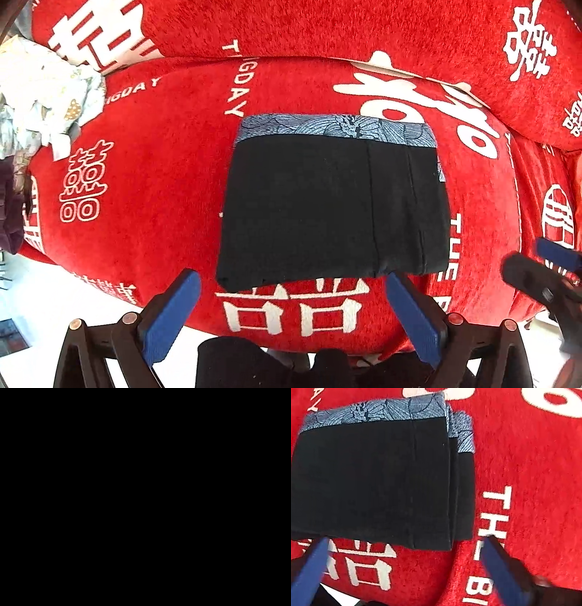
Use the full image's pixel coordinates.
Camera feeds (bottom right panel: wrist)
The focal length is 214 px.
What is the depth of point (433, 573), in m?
0.293
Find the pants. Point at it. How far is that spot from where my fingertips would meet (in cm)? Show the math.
Where the fingertips would meet: at (408, 540), depth ≈ 12.9 cm
Pants: at (375, 483), depth ≈ 27.0 cm
Forward = object depth − fingertip depth = 27.0 − 12.9 = 14.1 cm
Right of the fingertips ≈ -4.1 cm
Down from the fingertips ≈ -3.4 cm
Total distance = √(forward² + right² + down²) = √(14.1² + (-4.1)² + (-3.4)²) = 15.1 cm
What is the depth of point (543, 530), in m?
0.251
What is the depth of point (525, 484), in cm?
26.5
